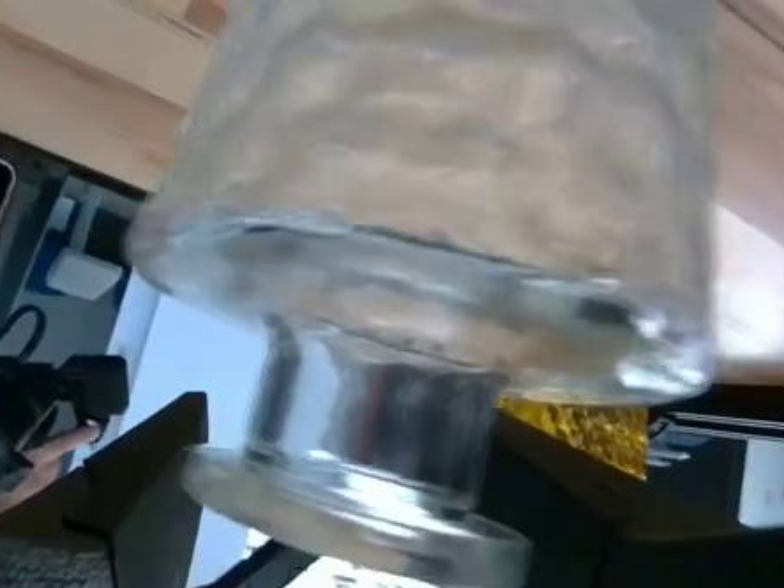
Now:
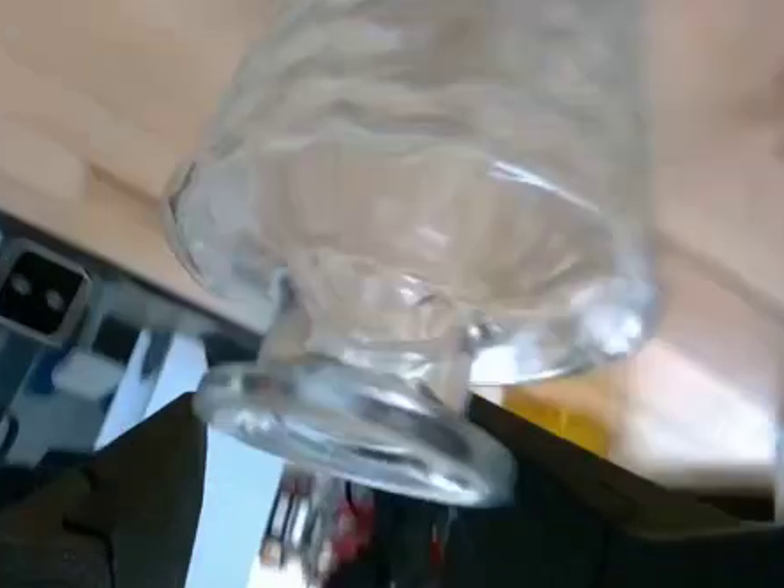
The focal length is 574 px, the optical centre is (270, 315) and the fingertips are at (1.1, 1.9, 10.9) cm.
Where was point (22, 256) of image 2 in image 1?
out of view
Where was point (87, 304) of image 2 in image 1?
[14, 202]
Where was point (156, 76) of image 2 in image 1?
out of view
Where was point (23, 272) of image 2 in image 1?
out of view
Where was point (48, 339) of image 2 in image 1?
out of view
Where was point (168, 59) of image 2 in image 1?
out of view
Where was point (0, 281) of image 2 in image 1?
out of view
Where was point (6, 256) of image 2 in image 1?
out of view
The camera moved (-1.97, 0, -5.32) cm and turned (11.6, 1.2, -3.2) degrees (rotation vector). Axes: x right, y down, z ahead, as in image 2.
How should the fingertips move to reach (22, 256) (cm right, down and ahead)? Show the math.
Same point in image 1: out of view, so can't triangulate
Depth: about 29.9 cm
Right of the camera = (x - centre x) * depth / focal length = (22 - 270) * 29.9 / 574 = -12.9 cm
Down from the camera = (y - centre y) * depth / focal length = (256 - 315) * 29.9 / 574 = -3.1 cm
From the fingertips = (right, down, depth) - fingertips = (-12.9, -3.1, 29.9) - (1.1, 1.9, 10.9) = (-14.0, -5.0, 19.0) cm
Between the fingers? no
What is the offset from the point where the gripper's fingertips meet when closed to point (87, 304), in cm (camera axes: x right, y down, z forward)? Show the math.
Same point in image 1: (14, 202)
Lens distortion: small
With the camera's turn undone = (14, 202) rotated by (-11.6, -1.2, 3.2) degrees = (9, 305)
Parallax in x = 9 - 87 = -78 px
Pixels from centre = 9 - 270 = -261 px
Depth = (focal length * move right - pixels from centre * move ahead) / parallax = (574 * (-1.97) - (-261) * (-5.32)) / (-78) = (-1130.78 - 1388.52) / (-78) = -2519.3 / (-78) = 32.3 cm
Right of the camera = (x - centre x) * depth / focal length = (87 - 270) * 32.3 / 574 = -10.3 cm
Down from the camera = (y - centre y) * depth / focal length = (304 - 315) * 32.3 / 574 = -0.6 cm
From the fingertips = (right, down, depth) - fingertips = (-10.3, -0.6, 32.3) - (1.1, 1.9, 10.9) = (-11.4, -2.5, 21.4) cm
Between the fingers? no
